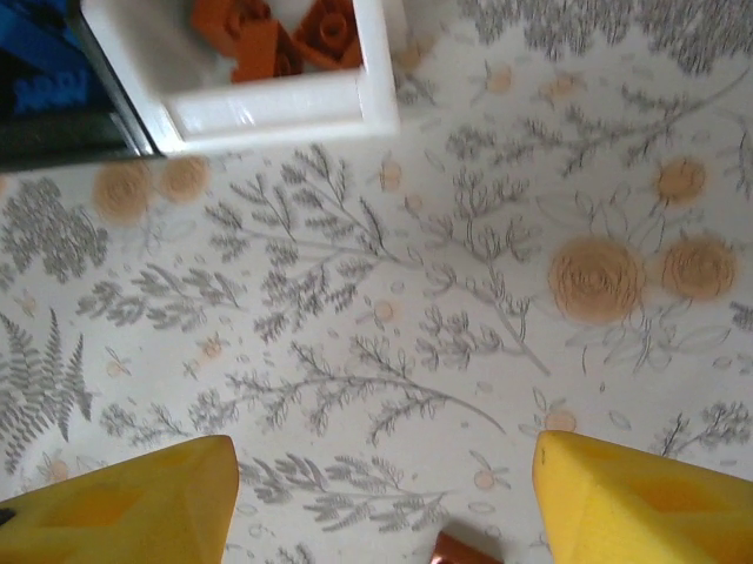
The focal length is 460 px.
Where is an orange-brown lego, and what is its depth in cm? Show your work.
Position in the image: (267, 55)
Opposite edges: (238, 53), (294, 45)
Span in the image = √((294 − 238)² + (53 − 45)²) = 57 px
True span ≈ 2.7 cm
Distance = focal length × true span ÷ span in the image = 460 × 2.7 ÷ 57 = 21.8 cm
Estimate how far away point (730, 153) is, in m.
0.195
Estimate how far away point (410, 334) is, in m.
0.221
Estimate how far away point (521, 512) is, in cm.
20.2
